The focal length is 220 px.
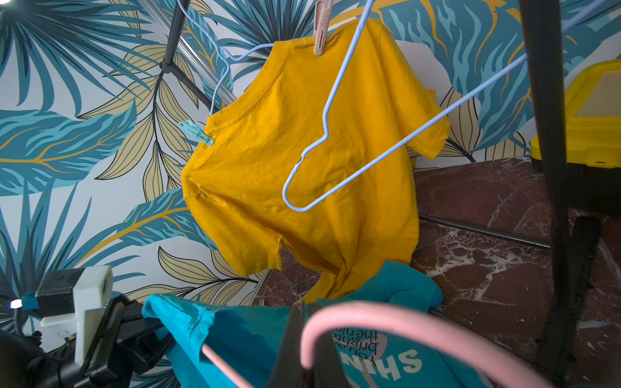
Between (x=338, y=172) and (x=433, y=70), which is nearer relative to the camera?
(x=338, y=172)

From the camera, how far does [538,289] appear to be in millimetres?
356

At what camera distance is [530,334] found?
0.331 meters

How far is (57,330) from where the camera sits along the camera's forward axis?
21.6 centimetres

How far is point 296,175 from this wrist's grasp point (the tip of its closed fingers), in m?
0.327

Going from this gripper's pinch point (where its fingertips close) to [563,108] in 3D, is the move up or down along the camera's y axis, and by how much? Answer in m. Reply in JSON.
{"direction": "up", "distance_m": 0.106}

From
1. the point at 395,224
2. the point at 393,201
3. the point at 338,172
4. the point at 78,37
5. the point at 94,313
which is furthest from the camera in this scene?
the point at 78,37

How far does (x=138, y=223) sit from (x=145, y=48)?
0.504 metres

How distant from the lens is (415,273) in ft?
1.484

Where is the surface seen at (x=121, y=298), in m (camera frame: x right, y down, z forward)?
(-0.243, 0.133, 0.287)

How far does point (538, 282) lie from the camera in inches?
14.20

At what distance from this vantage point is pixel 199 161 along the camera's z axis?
1.228 ft

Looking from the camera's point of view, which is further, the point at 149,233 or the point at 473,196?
the point at 149,233

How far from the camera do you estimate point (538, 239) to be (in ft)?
1.293

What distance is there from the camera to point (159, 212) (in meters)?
0.674

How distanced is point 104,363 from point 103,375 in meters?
0.011

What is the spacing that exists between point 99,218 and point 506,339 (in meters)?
0.910

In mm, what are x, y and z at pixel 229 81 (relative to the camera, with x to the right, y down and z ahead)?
(-280, -376, 805)

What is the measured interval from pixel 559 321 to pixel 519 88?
405mm

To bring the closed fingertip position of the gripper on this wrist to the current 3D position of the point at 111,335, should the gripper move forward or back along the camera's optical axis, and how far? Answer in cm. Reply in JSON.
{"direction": "forward", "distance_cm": 14.6}

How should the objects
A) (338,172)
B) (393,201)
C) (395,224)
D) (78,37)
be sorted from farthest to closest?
1. (78,37)
2. (395,224)
3. (393,201)
4. (338,172)

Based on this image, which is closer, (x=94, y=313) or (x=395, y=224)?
(x=94, y=313)

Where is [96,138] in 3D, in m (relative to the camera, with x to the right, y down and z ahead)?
(-0.561, -0.131, 0.586)

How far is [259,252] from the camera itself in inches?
18.83

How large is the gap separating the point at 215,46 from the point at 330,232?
63.4cm

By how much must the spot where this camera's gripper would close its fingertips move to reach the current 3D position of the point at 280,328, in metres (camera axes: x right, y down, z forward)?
(-0.025, 0.074, 0.117)

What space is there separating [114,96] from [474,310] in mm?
982
